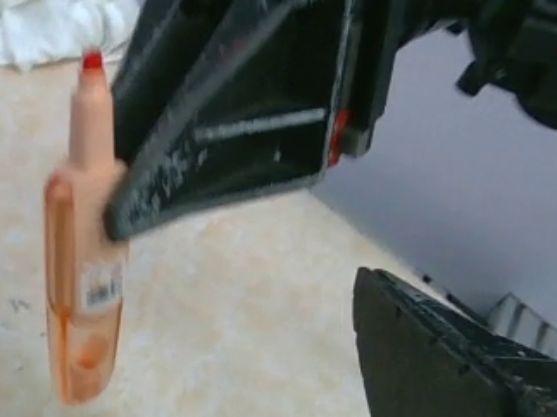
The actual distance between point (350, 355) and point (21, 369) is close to 295mm.
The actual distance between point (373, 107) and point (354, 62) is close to 16mm.
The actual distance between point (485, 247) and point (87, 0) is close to 490mm.
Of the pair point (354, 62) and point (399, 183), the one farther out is point (399, 183).
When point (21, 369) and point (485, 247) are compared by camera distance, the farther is point (485, 247).
